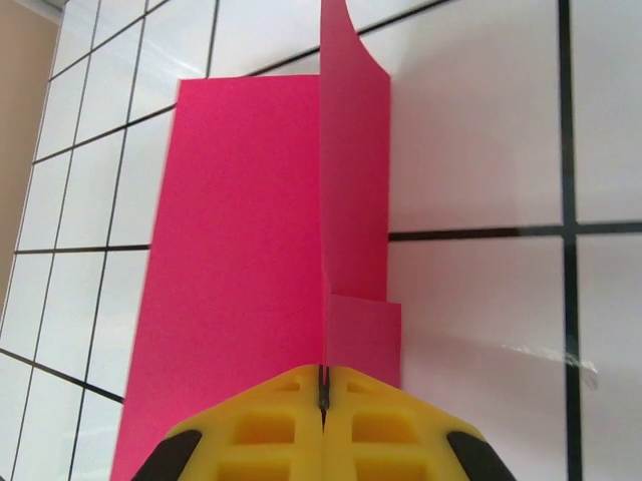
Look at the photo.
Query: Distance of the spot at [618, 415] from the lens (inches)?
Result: About 4.3 in from the camera.
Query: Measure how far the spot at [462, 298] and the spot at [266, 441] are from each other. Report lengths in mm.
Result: Approximately 91 mm.
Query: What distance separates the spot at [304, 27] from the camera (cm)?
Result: Looks like 21.2 cm.
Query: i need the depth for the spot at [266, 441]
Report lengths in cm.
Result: It's 7.3 cm away.
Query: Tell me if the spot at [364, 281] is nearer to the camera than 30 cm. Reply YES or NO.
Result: YES
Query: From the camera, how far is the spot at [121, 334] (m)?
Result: About 0.268 m.
